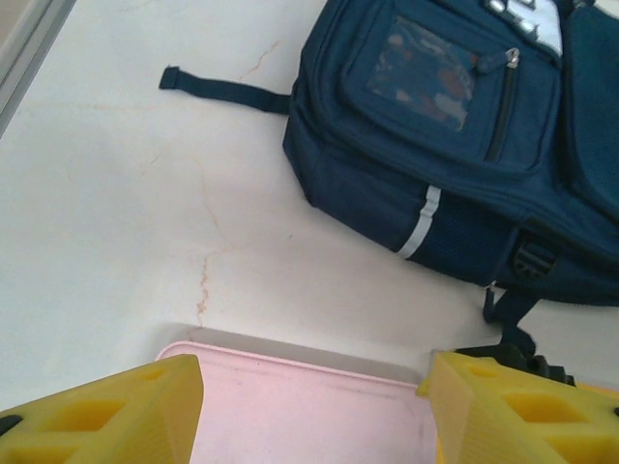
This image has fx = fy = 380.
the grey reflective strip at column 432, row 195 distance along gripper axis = 214 millimetres.
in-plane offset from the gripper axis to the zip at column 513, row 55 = Right 157 millimetres, then up 68 millimetres.
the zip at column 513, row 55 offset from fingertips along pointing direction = 261 millimetres.
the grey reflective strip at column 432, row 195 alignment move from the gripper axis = Right 94 millimetres, then down 32 millimetres.
